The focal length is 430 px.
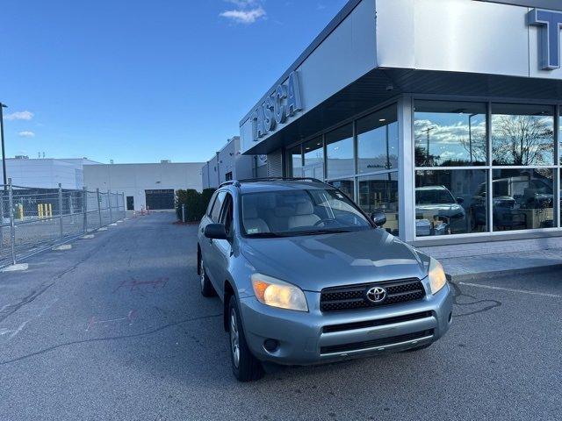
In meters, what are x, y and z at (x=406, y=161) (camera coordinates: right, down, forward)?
(2.53, -0.99, 8.64)

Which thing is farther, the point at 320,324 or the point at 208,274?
the point at 208,274

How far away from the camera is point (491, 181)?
949cm

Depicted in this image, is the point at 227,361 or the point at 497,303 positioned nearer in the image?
the point at 227,361

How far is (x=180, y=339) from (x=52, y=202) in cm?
1137

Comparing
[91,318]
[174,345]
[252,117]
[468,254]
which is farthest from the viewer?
[252,117]

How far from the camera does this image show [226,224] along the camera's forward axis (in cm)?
514

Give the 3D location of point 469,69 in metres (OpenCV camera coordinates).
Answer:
(3.16, -2.36, 7.14)

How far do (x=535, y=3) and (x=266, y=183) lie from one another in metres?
6.07

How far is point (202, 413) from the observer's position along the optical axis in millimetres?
3322

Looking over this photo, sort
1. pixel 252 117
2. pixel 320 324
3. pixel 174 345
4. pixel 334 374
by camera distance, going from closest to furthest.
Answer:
pixel 320 324 < pixel 334 374 < pixel 174 345 < pixel 252 117

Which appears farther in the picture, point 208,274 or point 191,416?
point 208,274

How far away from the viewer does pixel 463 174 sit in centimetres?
933

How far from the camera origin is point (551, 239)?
9.83 metres

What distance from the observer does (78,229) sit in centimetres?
1786

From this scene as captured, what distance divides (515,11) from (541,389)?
663cm

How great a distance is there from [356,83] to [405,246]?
4.52m

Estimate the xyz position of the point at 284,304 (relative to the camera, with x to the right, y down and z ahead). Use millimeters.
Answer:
(24, 730, 3297)

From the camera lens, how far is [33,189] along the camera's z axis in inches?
458

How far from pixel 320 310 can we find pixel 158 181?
5860 cm

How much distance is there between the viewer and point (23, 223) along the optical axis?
36.2 ft

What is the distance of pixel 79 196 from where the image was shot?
18250mm

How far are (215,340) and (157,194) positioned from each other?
56.8m
